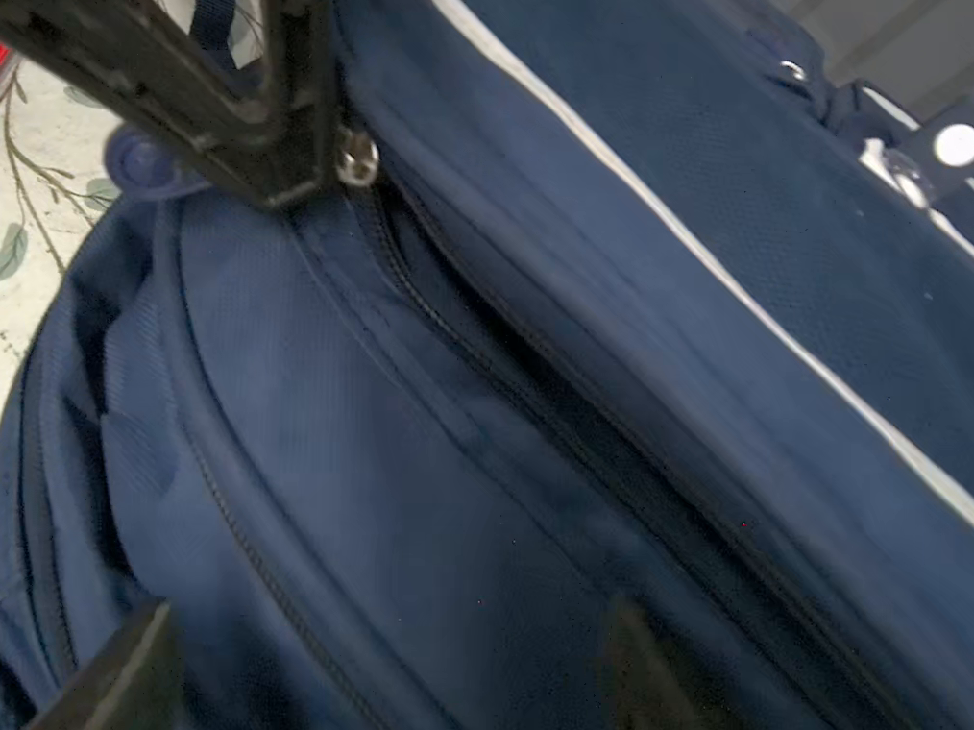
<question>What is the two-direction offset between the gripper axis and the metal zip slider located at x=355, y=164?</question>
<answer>Left by 10 mm, up by 54 mm</answer>
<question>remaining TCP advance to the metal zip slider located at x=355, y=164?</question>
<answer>Approx. 44 mm</answer>
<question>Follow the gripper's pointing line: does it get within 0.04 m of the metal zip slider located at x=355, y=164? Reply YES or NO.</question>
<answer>NO</answer>
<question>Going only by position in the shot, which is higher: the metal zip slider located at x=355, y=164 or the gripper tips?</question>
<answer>The metal zip slider located at x=355, y=164</answer>
